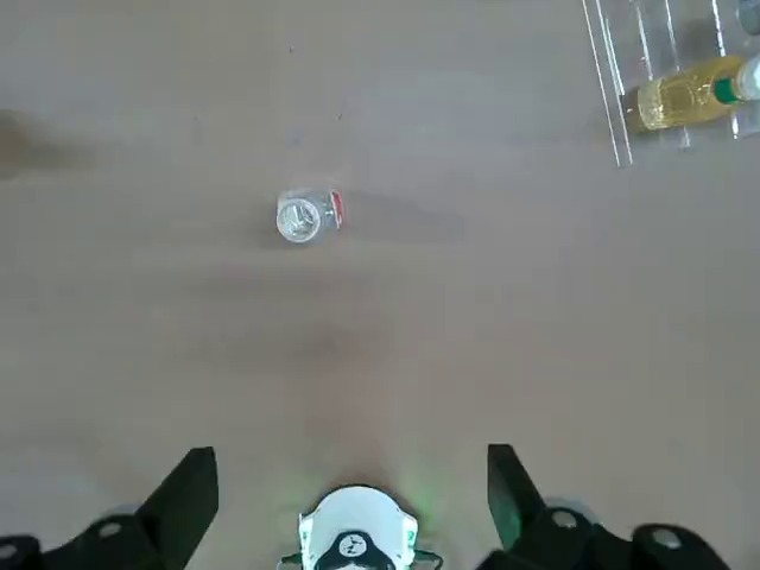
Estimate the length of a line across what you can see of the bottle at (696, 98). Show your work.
Actual size ≈ 6.2 cm
Endpoints: (686, 70), (705, 122)
Size in the image = √((705 - 686)² + (122 - 70)²) = 55 px
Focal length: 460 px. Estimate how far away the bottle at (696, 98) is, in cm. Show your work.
Depth = focal length · actual size / size in the image = 460 · 6.2 / 55 = 51.9 cm
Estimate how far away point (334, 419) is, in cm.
70.2
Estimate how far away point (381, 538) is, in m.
0.664
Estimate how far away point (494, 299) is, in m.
0.660
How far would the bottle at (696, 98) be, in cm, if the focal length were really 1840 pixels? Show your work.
Depth = focal length · actual size / size in the image = 1840 · 6.2 / 55 = 207.4 cm
